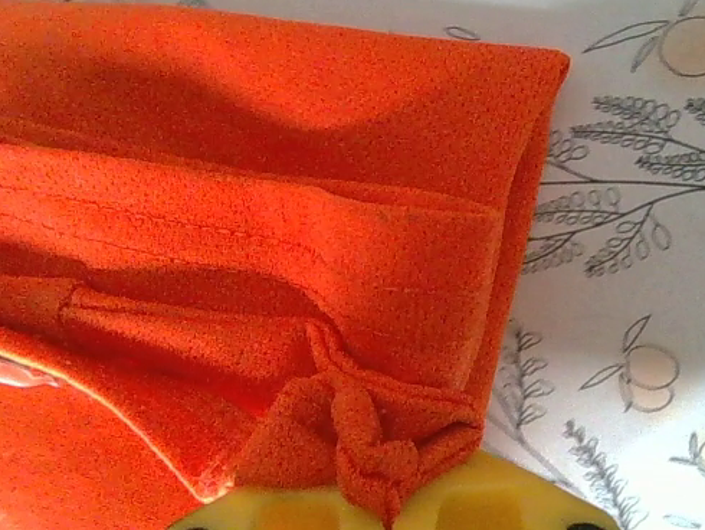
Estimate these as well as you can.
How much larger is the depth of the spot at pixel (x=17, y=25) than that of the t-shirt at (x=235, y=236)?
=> Around 2.2 centimeters
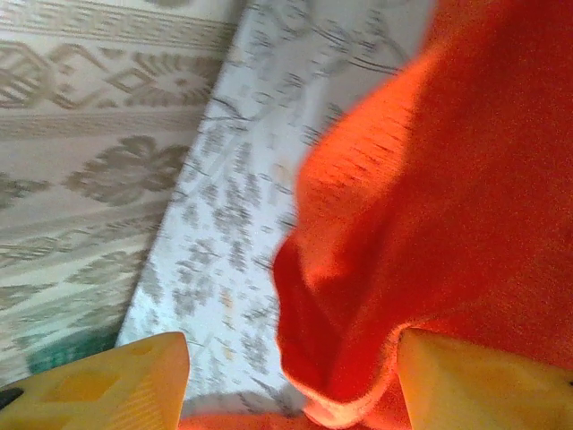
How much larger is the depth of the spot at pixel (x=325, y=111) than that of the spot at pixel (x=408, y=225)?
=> Around 2.1 centimeters
